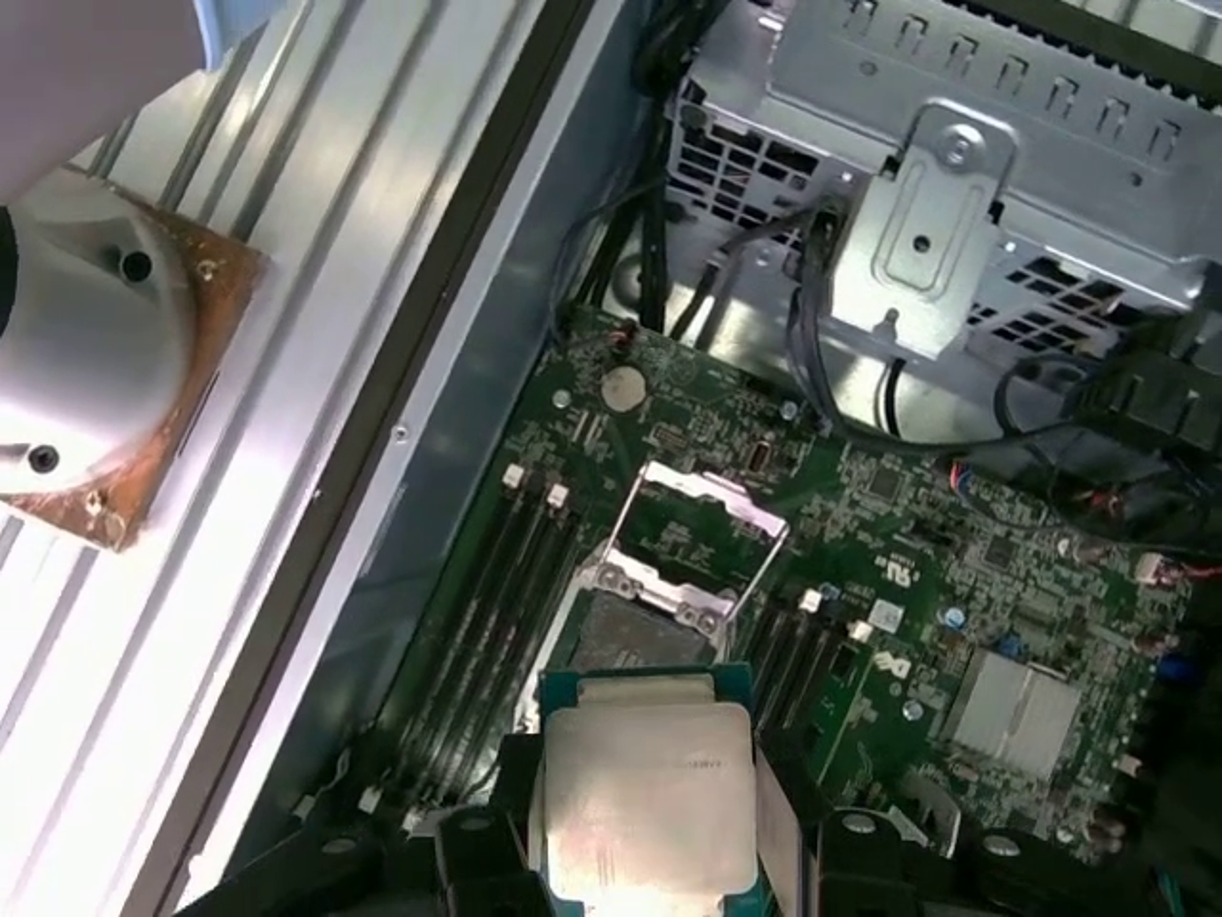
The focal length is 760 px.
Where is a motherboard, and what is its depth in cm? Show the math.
Position in the image: (951, 654)
Edge pixels: (456, 538), (1098, 814)
Span in pixels = √((1098 − 456)² + (814 − 538)²) = 699 px
Real span ≈ 30.1 cm
Depth = focal length × real span / span in pixels = 760 × 30.1 / 699 = 32.7 cm
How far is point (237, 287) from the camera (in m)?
0.36
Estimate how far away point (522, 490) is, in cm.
32.7
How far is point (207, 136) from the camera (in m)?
0.38
